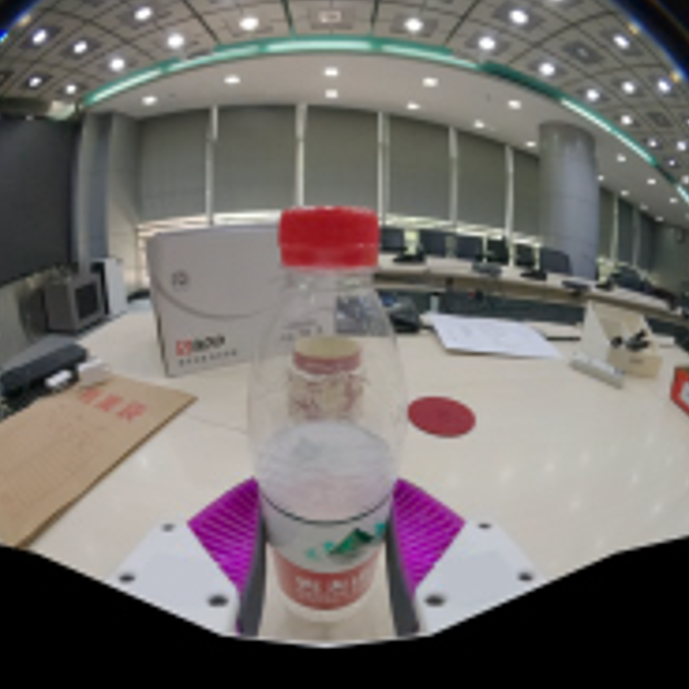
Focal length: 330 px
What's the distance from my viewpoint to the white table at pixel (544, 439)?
The camera is separated from the white table at pixel (544, 439) by 0.342m.
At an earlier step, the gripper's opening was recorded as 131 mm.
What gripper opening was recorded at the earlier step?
The recorded gripper opening was 131 mm.
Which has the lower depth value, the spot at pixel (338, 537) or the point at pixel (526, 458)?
Between the point at pixel (526, 458) and the spot at pixel (338, 537), the nearer to the camera turns out to be the spot at pixel (338, 537).
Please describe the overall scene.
A gripper with purple ribbed fingers is positioned around a clear plastic bottle above a pale table. A white box, a brown paper envelope, some white paper and a flat red disc lie around it. Further back are more desks, a round column and tall windows covered by grey blinds, beneath a ceiling with many lights.
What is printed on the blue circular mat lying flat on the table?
The circular mat is red, not blue, and it appears plain.
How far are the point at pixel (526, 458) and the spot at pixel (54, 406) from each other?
A straight line from the point at pixel (526, 458) to the spot at pixel (54, 406) would be 0.639m long.
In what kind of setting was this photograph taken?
A conference or meeting room.
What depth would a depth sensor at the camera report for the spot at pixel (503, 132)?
The spot at pixel (503, 132) sits 4.275m from the camera.
